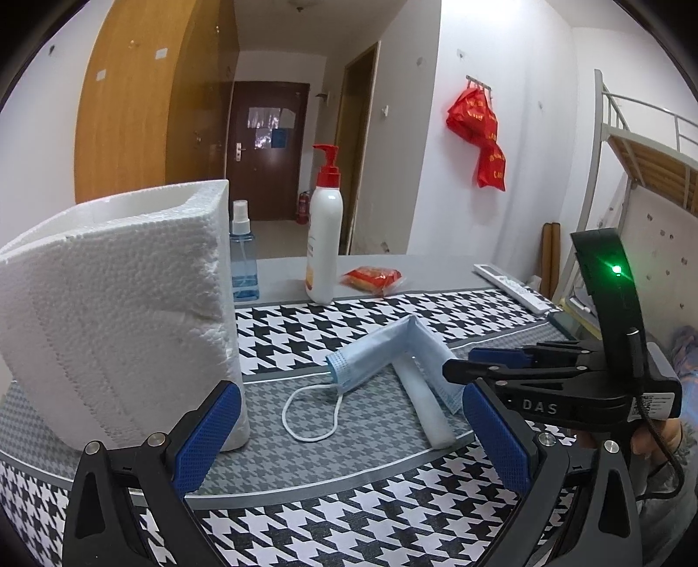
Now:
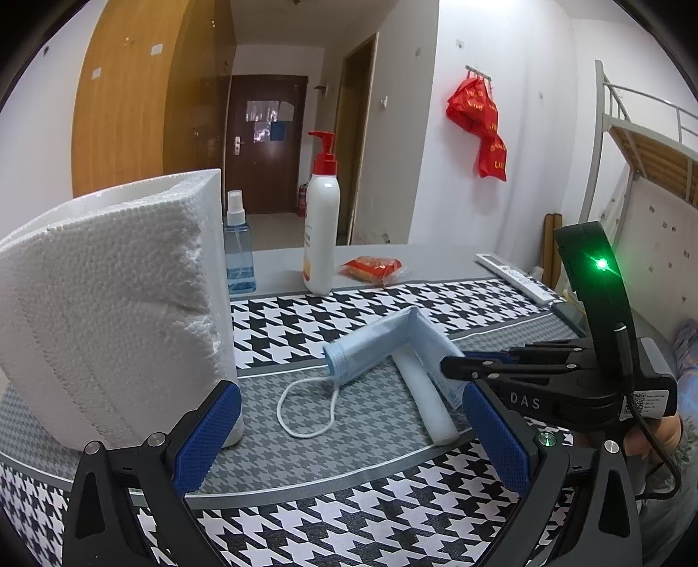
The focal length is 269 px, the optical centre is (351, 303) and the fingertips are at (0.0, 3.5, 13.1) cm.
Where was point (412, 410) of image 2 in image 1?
[411, 416]
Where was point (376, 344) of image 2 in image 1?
[377, 352]
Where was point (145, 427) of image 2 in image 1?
[153, 428]
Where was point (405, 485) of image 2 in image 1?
[404, 486]
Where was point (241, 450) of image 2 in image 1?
[247, 452]
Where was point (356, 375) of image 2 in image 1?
[359, 383]
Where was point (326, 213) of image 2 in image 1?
[329, 224]
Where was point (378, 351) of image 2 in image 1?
[379, 359]
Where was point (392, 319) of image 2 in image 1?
[392, 327]
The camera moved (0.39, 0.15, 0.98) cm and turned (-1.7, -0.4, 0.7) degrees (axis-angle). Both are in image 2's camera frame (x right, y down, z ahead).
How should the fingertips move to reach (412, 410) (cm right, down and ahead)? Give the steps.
Same point in image 1: (411, 416)
Lens distortion: small
Without the rotation = (411, 416) rotated by (1.7, 0.4, -0.7) degrees = (414, 406)
Parallax in y = 406 − 410 = -4 px, too small to triangulate
Estimated depth ≈ 20.2 cm
Right of the camera ≈ 5.0 cm
Down from the camera ≈ 8.8 cm
Offset = (right, down, depth) − fingertips = (5.0, 8.8, 20.2) − (0.0, 3.5, 13.1) = (5.0, 5.3, 7.1) cm
Between the fingers? no
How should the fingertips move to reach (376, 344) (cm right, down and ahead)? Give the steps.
Same point in image 1: (377, 352)
Lens distortion: small
Without the rotation = (377, 352) rotated by (1.7, 0.4, -0.7) degrees = (379, 343)
Parallax in x = 379 − 376 = 3 px, too small to triangulate
Estimated depth ≈ 21.7 cm
Right of the camera = (x − centre x) × depth ÷ focal length = (376 − 351) × 21.7 ÷ 269 = 2.0 cm
Down from the camera = (y − centre y) × depth ÷ focal length = (344 − 303) × 21.7 ÷ 269 = 3.3 cm
Offset = (right, down, depth) − fingertips = (2.0, 3.3, 21.7) − (0.0, 3.5, 13.1) = (2.0, -0.2, 8.6) cm
Between the fingers? no
